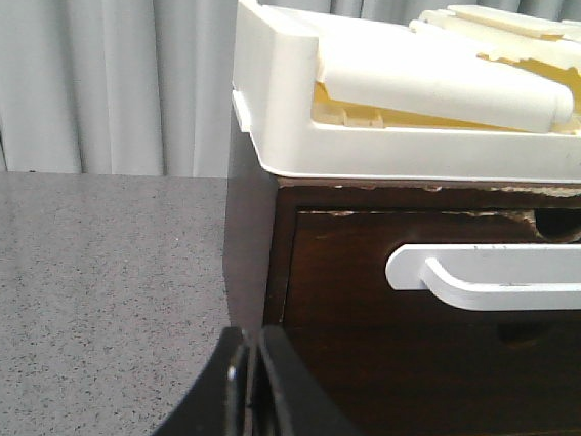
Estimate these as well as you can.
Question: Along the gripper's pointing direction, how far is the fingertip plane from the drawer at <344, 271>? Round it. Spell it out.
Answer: Sixteen centimetres

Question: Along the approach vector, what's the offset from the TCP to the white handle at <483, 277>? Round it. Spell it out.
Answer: Sixteen centimetres

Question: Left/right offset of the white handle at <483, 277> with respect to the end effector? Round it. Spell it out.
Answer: Right: thirteen centimetres

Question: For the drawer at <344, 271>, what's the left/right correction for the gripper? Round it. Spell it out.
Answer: Right: five centimetres

